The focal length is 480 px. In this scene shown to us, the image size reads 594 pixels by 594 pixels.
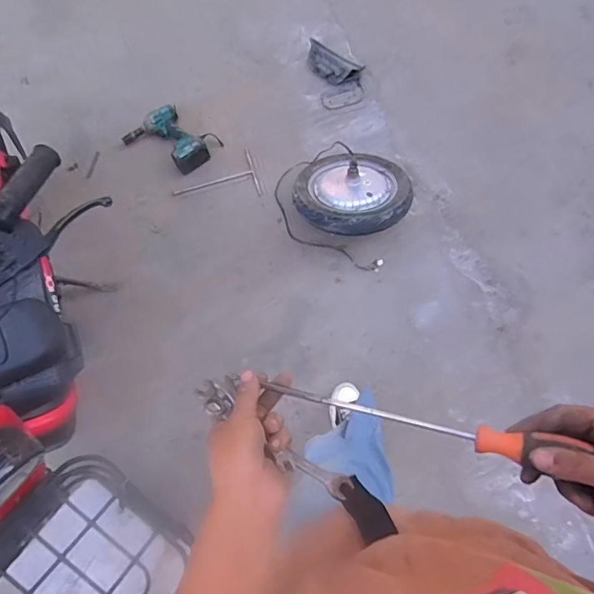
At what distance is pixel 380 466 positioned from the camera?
961mm

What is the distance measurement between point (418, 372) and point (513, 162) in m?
0.784

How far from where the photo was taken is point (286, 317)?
59.22 inches

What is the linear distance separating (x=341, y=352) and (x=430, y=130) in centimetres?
86.7

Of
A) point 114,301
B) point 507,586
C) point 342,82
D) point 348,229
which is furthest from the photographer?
point 342,82

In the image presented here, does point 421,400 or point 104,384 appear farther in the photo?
point 421,400

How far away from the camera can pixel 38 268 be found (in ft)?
3.843

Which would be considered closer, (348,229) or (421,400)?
(348,229)

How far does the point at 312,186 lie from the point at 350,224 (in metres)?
0.206

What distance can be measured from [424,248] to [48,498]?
1.217 metres

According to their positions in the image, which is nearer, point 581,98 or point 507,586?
point 507,586

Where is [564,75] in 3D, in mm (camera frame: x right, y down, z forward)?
(955, -792, 1713)

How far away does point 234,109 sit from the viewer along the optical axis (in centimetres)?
168.2

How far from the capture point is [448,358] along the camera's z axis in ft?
5.004

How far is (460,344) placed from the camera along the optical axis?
1.516 meters

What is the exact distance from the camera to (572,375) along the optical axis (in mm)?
1530

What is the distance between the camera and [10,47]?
5.720ft

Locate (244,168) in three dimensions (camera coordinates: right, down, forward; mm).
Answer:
(-174, -428, 1601)

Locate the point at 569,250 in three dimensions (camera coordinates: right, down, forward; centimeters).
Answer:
(86.9, -14.8, 153.0)

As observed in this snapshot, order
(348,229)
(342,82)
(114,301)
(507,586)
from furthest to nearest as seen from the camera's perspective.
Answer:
(342,82), (114,301), (348,229), (507,586)

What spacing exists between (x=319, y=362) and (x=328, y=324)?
0.122 meters

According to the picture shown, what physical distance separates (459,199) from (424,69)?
0.488 metres

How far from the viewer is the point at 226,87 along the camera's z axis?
1.686 m
